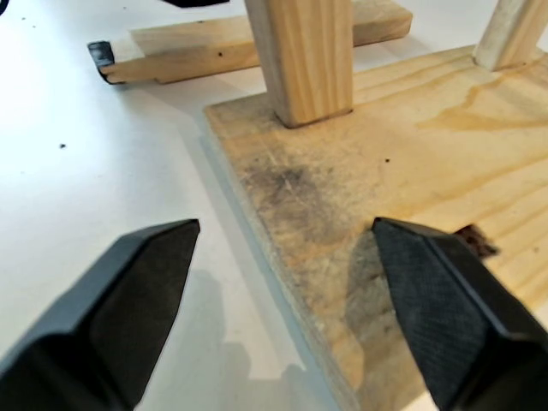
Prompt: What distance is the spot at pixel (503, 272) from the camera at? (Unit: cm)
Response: 9.6 centimetres from the camera.

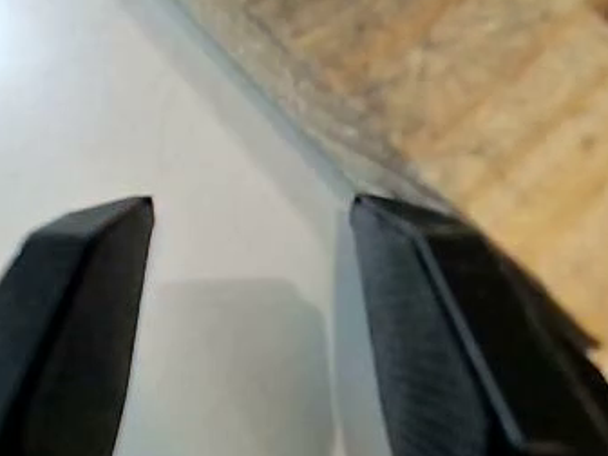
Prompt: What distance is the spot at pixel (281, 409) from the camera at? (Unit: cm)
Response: 10.2 centimetres from the camera.

